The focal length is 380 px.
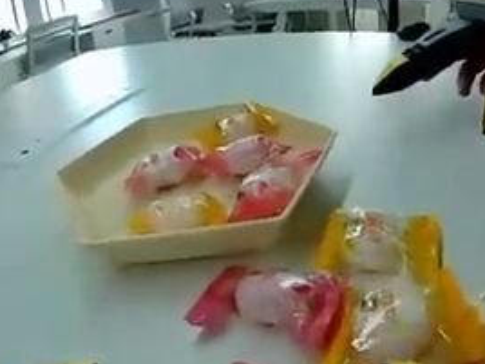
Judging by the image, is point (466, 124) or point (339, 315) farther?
point (466, 124)

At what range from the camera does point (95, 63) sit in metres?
0.923

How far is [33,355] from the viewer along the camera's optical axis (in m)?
0.167

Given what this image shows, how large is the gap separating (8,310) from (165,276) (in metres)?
0.107

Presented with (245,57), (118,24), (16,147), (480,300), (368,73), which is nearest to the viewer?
(480,300)

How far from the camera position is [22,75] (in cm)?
218.7

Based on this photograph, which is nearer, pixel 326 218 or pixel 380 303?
pixel 380 303

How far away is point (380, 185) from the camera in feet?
0.873

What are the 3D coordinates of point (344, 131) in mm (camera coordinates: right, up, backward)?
(98, 49, -356)

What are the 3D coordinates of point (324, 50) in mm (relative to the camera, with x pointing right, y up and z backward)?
(158, 253, -691)

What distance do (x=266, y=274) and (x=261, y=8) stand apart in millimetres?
2396

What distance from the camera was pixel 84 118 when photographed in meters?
0.510

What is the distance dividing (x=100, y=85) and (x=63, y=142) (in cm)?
28.1

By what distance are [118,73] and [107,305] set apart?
2.177 feet

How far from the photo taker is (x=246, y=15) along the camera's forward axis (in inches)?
112.31

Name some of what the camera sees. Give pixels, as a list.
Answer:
- bowl (112, 227)

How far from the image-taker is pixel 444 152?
29.4 cm

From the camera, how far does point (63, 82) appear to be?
0.796 m
